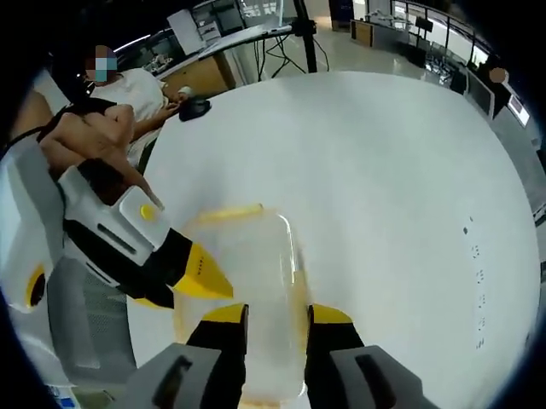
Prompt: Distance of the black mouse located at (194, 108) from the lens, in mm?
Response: 371 millimeters.

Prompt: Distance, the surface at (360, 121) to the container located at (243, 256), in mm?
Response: 296 millimeters.

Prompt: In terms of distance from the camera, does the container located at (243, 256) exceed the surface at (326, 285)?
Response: Yes.

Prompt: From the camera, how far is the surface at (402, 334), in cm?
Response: 13.6 centimeters.

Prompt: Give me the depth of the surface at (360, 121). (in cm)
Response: 26.2 centimeters.

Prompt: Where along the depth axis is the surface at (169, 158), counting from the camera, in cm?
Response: 33.2 centimeters.

